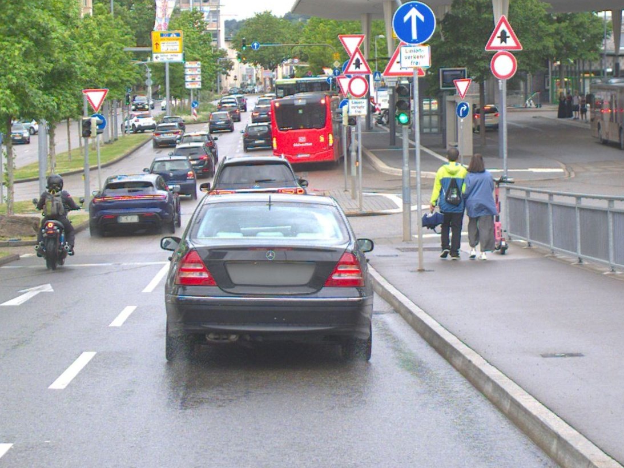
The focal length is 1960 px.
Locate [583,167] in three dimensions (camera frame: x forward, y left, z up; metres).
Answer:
(73.56, -10.17, 2.48)

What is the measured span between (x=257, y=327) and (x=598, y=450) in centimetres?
507

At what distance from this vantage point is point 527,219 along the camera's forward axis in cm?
3508

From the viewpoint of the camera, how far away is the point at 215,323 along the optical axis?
48.6 ft

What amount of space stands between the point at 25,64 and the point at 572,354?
30177mm

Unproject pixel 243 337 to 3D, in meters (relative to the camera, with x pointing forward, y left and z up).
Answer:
(14.91, 0.52, -0.78)

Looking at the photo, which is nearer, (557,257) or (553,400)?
(553,400)

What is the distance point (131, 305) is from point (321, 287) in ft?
29.5

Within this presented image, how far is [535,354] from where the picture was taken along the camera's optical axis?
15.5 m

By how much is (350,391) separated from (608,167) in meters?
60.2

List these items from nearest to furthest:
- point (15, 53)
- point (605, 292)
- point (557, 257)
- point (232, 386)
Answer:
point (232, 386), point (605, 292), point (557, 257), point (15, 53)

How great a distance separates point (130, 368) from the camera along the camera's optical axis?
1563 centimetres

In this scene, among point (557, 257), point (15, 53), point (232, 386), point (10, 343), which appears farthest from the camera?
point (15, 53)

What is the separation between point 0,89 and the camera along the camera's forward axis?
4322 centimetres

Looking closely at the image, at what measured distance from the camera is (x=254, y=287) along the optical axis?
1490 cm

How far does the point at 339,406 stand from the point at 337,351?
2592mm

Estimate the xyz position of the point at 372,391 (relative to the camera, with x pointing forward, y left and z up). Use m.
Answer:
(14.27, -0.44, -1.14)

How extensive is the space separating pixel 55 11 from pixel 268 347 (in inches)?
1191

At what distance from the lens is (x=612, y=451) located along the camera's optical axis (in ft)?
33.5

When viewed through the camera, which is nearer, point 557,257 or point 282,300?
point 282,300

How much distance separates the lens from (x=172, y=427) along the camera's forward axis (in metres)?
12.0

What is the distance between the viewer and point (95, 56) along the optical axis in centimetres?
5267
